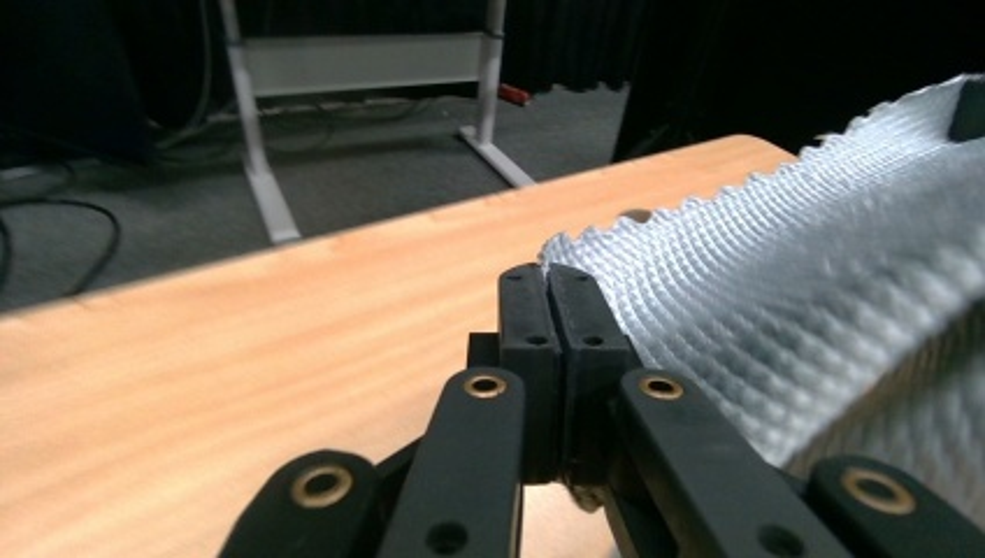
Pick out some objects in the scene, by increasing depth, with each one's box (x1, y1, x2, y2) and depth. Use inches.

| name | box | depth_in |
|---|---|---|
| black cable | [0, 198, 121, 295] | 46.9 |
| grey metal stand | [218, 0, 534, 244] | 52.6 |
| black cable | [156, 0, 214, 149] | 61.4 |

